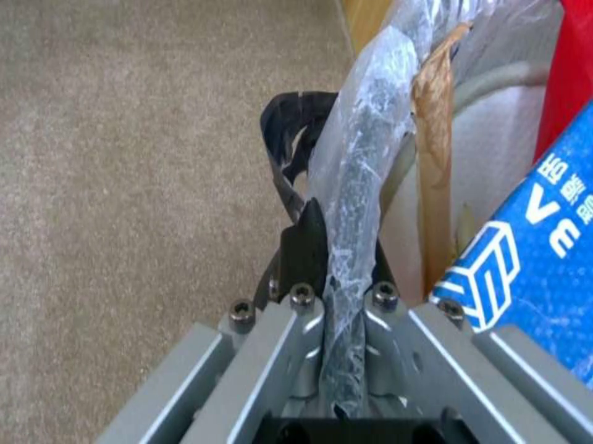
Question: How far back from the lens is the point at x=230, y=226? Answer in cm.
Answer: Depth: 46.4 cm.

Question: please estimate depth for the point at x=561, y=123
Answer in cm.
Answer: Maybe 13.3 cm.

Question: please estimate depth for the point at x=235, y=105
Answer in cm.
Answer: The camera is 53.1 cm from the point at x=235, y=105.

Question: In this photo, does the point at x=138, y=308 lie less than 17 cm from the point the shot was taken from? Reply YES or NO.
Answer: NO.

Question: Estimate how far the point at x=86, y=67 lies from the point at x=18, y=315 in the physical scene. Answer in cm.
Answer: My estimate is 30.2 cm.

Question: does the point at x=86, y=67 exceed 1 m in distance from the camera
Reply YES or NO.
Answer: NO.

